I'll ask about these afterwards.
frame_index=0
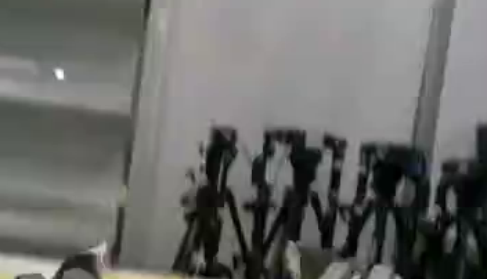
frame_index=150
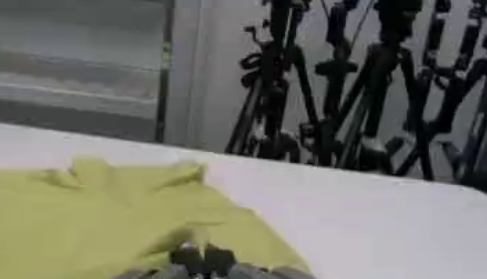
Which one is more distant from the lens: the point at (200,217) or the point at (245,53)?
the point at (245,53)

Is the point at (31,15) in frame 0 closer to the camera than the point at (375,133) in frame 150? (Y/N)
N

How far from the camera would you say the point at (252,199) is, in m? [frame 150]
0.48 metres

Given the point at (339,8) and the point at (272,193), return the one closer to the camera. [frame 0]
the point at (272,193)

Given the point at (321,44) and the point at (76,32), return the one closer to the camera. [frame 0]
the point at (76,32)

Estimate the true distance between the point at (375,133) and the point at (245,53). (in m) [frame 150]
0.54 metres

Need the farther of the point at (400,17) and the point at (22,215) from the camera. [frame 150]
the point at (400,17)

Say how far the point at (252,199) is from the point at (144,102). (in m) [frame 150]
0.62 metres

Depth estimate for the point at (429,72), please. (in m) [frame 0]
1.92 metres

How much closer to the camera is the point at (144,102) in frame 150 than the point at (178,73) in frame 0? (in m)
0.73 metres

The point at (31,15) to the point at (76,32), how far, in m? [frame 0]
0.16 metres

